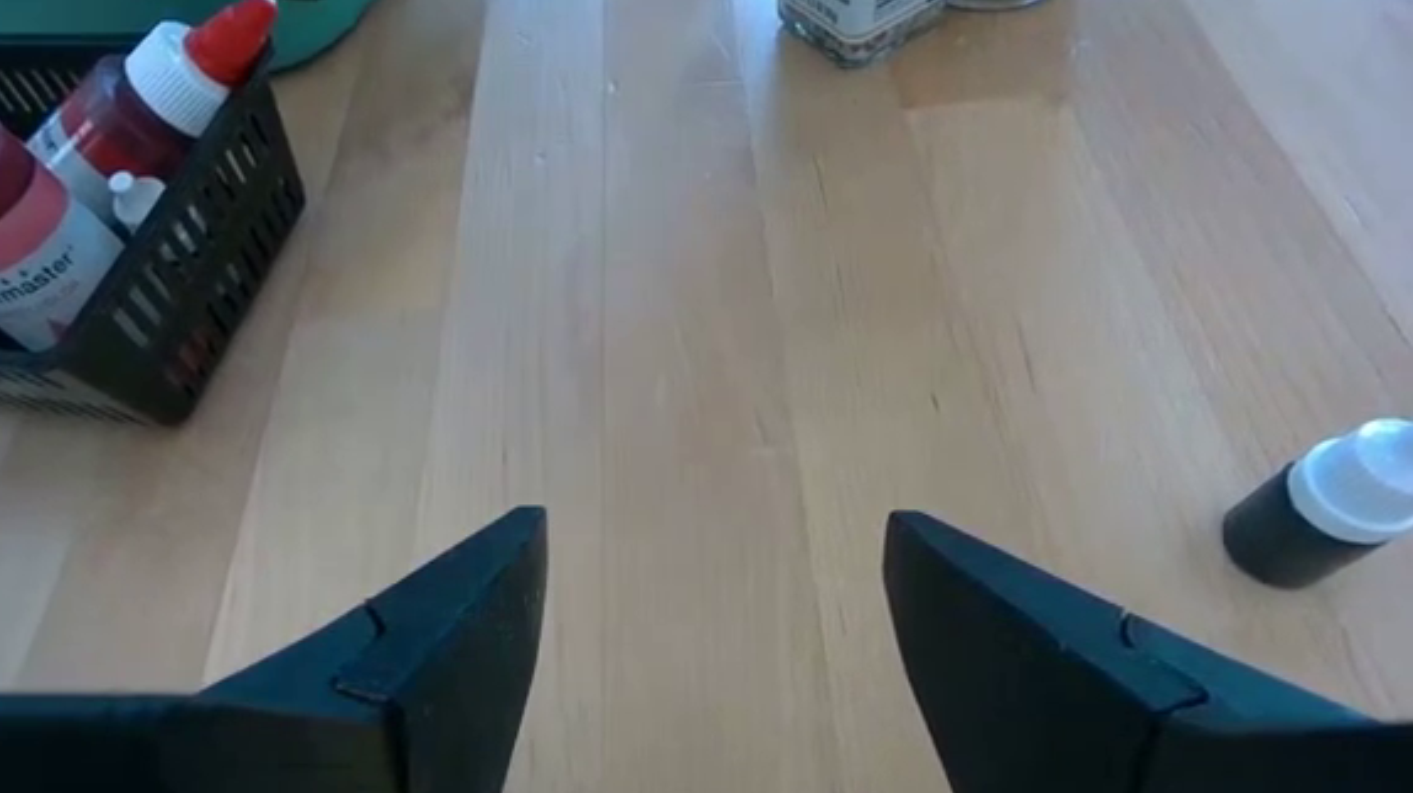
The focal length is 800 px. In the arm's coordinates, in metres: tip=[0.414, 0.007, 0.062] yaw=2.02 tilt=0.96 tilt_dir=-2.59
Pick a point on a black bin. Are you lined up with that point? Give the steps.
Black bin: at (126, 370)
Spot straight below the gripper: (736, 682)
Offset right in the picture ≈ -0.143 m
Offset up in the picture ≈ 0.071 m
Picture right, in the arm's axes = (cos(yaw), sin(yaw)) = (cos(2.02), sin(2.02)) = (-0.434, 0.901)
Picture up, in the arm's axes = (-sin(yaw), cos(yaw)) = (-0.901, -0.434)
Move = offset right * picture right + offset up * picture up = -0.143 * (-0.434, 0.901) + 0.071 * (-0.901, -0.434) = (-0.002, -0.160) m
Target = tip + move = (0.414, 0.007) + (-0.002, -0.160) = (0.412, -0.153) m
Distance to move = sqrt((-0.002)^2 + (-0.160)^2) = 0.160 m
Lined up (within 0.02 m)? 0.160 >= 0.02, so no
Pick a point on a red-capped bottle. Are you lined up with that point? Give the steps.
Red-capped bottle: at (136, 112)
Spot straight below the gripper: (736, 682)
Offset right in the picture ≈ -0.145 m
Offset up in the picture ≈ 0.134 m
Picture right, in the arm's axes = (cos(yaw), sin(yaw)) = (cos(2.02), sin(2.02)) = (-0.434, 0.901)
Picture up, in the arm's axes = (-sin(yaw), cos(yaw)) = (-0.901, -0.434)
Move = offset right * picture right + offset up * picture up = -0.145 * (-0.434, 0.901) + 0.134 * (-0.901, -0.434) = (-0.058, -0.189) m
Target = tip + move = (0.414, 0.007) + (-0.058, -0.189) = (0.356, -0.182) m
Distance to move = sqrt((-0.058)^2 + (-0.189)^2) = 0.198 m
Lined up (within 0.02 m)? 0.198 >= 0.02, so no
